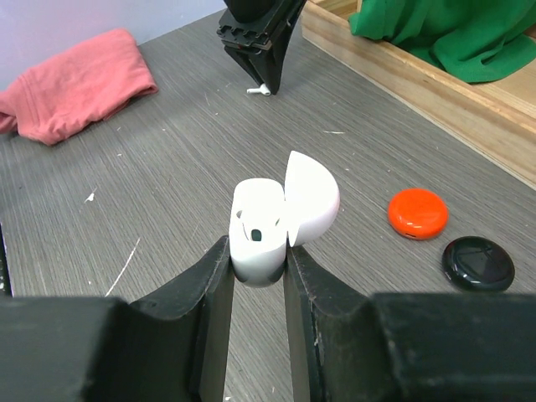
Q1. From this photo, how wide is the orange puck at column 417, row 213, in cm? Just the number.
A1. 4.8

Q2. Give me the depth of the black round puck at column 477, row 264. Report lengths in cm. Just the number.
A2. 24.8

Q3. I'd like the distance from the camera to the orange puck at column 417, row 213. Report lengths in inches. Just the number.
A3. 11.1

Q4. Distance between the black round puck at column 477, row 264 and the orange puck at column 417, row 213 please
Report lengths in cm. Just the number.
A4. 5.9

